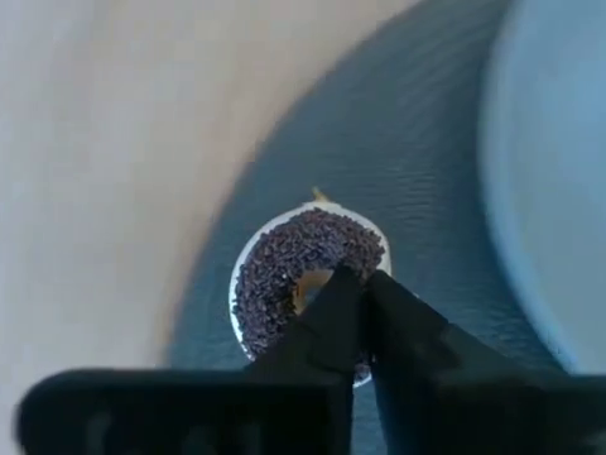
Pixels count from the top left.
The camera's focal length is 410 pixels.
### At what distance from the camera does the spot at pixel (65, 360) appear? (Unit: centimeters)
12.6 cm.

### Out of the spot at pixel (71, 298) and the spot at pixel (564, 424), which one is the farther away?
The spot at pixel (71, 298).

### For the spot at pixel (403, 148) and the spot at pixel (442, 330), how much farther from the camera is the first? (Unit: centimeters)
6.0 cm.

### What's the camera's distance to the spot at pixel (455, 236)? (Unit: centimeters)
12.8 cm.

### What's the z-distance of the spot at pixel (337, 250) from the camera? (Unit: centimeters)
11.1 cm.

